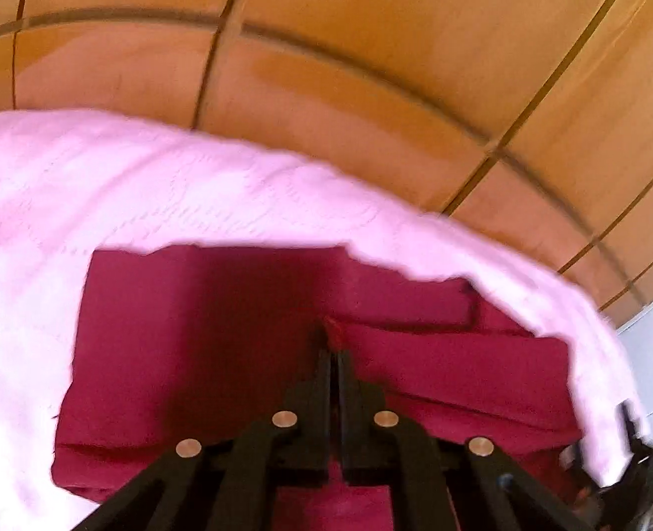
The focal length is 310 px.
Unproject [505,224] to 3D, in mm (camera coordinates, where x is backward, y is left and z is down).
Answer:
(-483, -322, -78)

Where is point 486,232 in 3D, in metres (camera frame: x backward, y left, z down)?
(-0.501, -0.290, -0.064)

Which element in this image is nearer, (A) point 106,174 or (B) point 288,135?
(A) point 106,174

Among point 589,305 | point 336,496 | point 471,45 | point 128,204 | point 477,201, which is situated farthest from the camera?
point 589,305

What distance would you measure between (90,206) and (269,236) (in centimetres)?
16.6

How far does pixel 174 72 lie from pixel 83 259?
10.79 inches

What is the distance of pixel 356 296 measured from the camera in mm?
249

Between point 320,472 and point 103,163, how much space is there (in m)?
0.315

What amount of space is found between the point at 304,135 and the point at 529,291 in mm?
409

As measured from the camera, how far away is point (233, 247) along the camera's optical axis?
0.223m

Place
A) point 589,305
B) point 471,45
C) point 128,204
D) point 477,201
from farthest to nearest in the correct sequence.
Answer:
point 589,305 → point 477,201 → point 471,45 → point 128,204

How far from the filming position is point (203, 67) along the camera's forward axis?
30.1 cm

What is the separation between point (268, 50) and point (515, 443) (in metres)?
0.475

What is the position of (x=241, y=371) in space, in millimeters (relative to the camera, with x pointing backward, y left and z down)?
(-169, 51, 62)

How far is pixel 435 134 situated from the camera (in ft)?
1.220

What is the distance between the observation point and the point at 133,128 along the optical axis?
10.77 inches

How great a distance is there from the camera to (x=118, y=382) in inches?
5.46

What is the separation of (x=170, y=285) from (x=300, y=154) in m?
0.282

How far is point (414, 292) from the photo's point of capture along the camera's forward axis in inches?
10.71

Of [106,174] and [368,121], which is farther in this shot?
[368,121]

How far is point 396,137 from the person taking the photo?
1.251 feet

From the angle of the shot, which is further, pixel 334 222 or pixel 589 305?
pixel 589 305

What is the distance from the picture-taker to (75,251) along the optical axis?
0.173m
